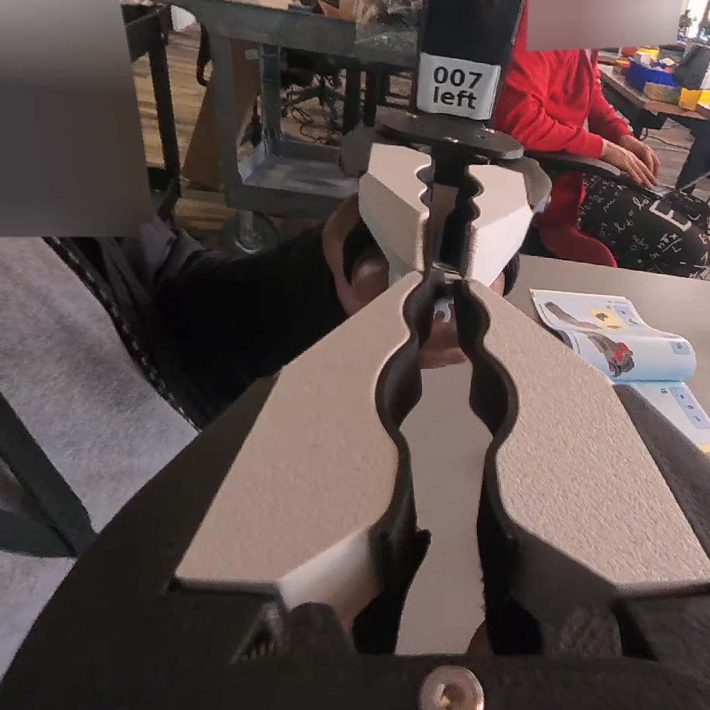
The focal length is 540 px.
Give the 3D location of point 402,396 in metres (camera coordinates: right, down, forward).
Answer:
(0.011, 0.008, 0.104)

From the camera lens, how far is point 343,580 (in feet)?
0.232

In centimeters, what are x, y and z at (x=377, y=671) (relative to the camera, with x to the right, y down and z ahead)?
(0.3, 3.1, 5.4)

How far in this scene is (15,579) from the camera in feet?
0.861

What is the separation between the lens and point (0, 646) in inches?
9.95

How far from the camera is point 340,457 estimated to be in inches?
3.26

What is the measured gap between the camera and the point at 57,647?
66 mm

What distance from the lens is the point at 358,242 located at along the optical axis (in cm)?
24.0

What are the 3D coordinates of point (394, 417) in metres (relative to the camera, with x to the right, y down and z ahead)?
(0.010, 0.012, 0.106)

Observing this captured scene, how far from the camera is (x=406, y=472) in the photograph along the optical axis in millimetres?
79

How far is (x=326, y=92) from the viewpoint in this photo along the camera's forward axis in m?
4.055

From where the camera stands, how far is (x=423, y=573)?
34.4cm
